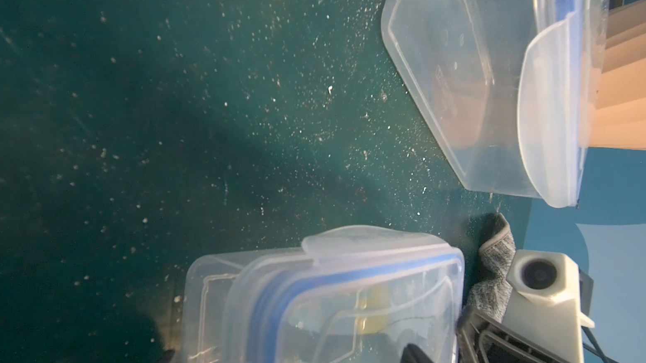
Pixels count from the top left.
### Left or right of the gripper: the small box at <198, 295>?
left

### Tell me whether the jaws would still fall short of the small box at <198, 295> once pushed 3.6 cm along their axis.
no

